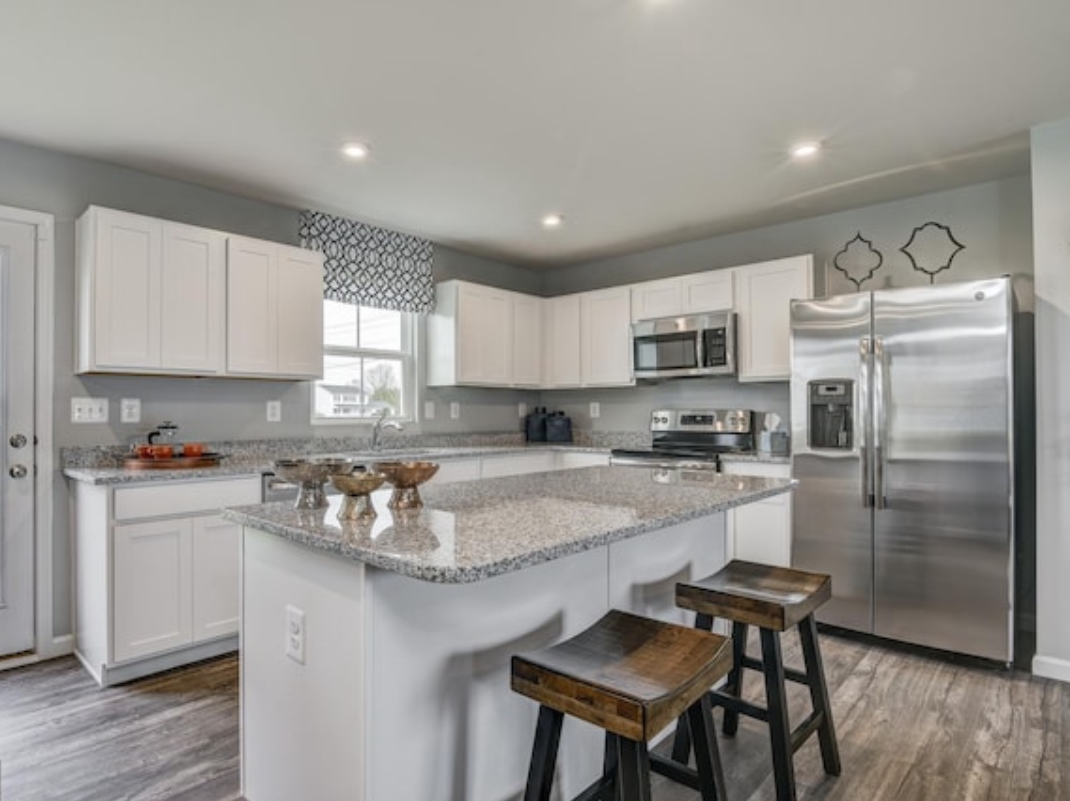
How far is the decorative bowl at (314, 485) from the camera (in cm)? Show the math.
Endpoints: (274, 468), (351, 468)
True span ≈ 20.2 cm
Span in the image = 351 - 274 = 77 px
Focal length ≈ 620 px
Depth = focal length · true span / span in the image = 620 · 20.2 / 77 = 162.6 cm
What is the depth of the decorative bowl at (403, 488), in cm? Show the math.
Endpoints: (375, 468), (439, 468)
True span ≈ 16.8 cm
Span in the image = 439 - 375 = 64 px
Depth = focal length · true span / span in the image = 620 · 16.8 / 64 = 162.8 cm
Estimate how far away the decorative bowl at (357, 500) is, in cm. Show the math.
Endpoints: (330, 480), (385, 480)
True span ≈ 13.4 cm
Span in the image = 385 - 330 = 55 px
Depth = focal length · true span / span in the image = 620 · 13.4 / 55 = 151.1 cm
